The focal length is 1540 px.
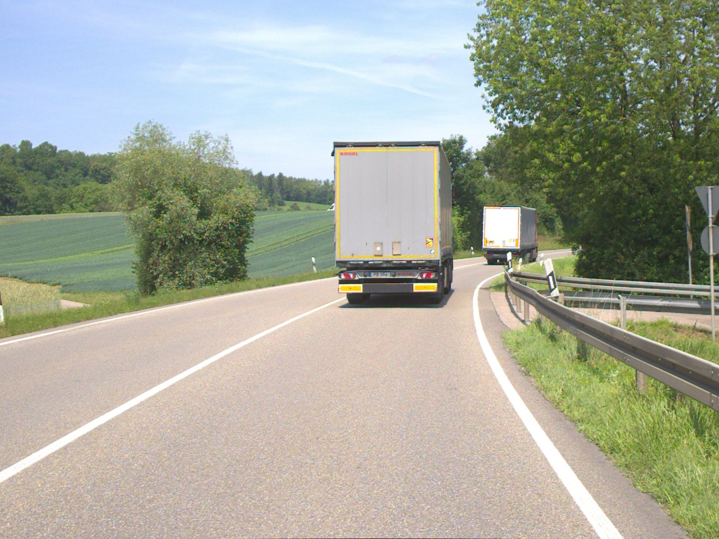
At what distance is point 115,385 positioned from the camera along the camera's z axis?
16879mm

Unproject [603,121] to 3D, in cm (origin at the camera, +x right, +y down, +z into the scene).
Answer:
(738, -444, 4645)

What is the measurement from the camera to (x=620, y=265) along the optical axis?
4973cm

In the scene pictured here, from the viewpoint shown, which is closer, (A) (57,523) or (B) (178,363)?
(A) (57,523)

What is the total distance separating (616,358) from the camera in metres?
17.8

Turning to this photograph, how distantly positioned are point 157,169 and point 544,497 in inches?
2706

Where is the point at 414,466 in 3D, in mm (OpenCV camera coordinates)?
(379, 1363, 10691)

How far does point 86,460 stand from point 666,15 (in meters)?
36.2

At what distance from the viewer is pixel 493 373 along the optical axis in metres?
18.6

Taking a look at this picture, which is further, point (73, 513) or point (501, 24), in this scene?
point (501, 24)

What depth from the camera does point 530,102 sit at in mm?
49517

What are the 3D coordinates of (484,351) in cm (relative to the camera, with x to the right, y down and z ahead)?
(181, 118, 2231)

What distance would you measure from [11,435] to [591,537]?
585cm

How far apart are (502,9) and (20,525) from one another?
144 ft

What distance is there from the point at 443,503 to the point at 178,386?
794cm

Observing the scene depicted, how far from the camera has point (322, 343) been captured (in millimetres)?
23853

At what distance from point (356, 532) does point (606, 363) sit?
10019 mm

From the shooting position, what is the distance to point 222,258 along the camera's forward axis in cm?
7583

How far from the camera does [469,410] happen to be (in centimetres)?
1439

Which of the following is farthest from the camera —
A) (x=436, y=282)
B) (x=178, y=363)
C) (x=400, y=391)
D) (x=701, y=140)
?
(x=701, y=140)

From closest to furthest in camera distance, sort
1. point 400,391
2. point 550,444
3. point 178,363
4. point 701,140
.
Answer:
point 550,444 → point 400,391 → point 178,363 → point 701,140

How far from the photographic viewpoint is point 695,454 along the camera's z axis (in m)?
10.3

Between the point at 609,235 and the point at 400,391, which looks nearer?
the point at 400,391
